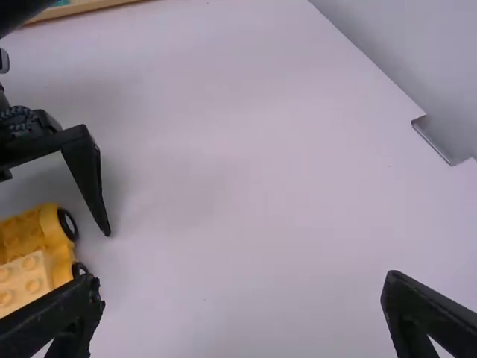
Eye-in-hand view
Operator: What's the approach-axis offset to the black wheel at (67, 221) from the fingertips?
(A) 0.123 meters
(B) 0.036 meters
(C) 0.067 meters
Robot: A
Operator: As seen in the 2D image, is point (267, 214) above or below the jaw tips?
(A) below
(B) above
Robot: B
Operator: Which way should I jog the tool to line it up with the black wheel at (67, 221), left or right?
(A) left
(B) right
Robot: A
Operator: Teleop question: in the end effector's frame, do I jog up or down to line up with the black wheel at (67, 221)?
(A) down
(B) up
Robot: A
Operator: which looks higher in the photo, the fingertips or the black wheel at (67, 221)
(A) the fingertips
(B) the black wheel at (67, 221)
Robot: B
